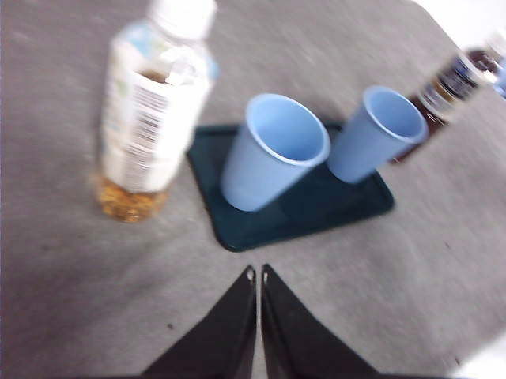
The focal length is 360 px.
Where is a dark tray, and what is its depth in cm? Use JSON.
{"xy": [320, 203], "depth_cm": 44.0}
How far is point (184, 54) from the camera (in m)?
0.21
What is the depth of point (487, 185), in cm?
62.6
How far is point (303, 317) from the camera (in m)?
0.09
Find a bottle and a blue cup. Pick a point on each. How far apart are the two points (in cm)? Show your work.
Bottle: pixel (162, 73), depth ~ 21.2 cm
Blue cup: pixel (281, 141), depth ~ 37.8 cm
Gap in the image plane ~ 8.3 cm
Depth gap = 37.8 - 21.2 = 16.6 cm
Total distance = sqrt(gap in the image plane**2 + depth gap**2) = sqrt(8.3**2 + 16.6**2) = 18.6 cm
